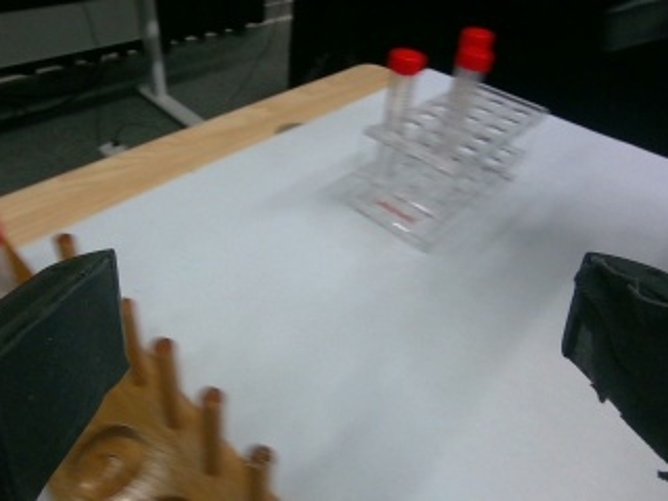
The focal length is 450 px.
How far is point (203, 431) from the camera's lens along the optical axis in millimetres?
175

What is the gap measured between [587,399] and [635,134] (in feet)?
2.571

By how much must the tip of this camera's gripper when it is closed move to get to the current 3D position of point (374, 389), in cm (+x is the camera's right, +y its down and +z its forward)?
(2.2, 7.2, 14.9)

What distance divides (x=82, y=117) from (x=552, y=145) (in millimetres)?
1653

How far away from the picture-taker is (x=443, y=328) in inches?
11.92

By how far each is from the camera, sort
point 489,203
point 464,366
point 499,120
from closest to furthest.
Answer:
1. point 464,366
2. point 499,120
3. point 489,203

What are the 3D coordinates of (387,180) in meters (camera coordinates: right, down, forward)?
(0.041, -0.055, 0.361)

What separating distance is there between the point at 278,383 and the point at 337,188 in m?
0.200

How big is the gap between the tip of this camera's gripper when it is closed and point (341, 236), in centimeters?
24.5

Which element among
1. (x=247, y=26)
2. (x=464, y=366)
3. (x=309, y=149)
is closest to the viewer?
(x=464, y=366)

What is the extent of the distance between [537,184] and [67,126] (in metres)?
1.652

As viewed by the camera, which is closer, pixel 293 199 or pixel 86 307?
pixel 86 307

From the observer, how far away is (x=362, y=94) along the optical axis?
603 millimetres

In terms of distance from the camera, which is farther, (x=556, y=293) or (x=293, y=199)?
(x=293, y=199)

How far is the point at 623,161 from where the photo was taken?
0.500 m

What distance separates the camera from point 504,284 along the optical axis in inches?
13.40

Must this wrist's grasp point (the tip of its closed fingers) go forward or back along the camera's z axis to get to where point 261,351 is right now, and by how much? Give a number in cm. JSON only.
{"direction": "forward", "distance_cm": 15.6}

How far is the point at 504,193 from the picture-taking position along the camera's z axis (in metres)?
0.431

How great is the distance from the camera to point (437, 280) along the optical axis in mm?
335

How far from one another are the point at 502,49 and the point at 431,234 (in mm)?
907

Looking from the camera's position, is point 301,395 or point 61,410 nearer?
point 61,410

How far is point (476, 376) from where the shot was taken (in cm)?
27.8

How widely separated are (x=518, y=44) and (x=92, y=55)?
1.762m

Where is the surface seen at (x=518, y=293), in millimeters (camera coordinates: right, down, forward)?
(132, 31, 336)

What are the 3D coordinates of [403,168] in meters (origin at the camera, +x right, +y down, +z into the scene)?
(0.052, -0.062, 0.345)

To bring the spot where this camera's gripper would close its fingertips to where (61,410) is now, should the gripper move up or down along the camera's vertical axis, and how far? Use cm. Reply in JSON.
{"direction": "down", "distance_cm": 1.7}

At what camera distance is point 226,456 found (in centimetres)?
20.8
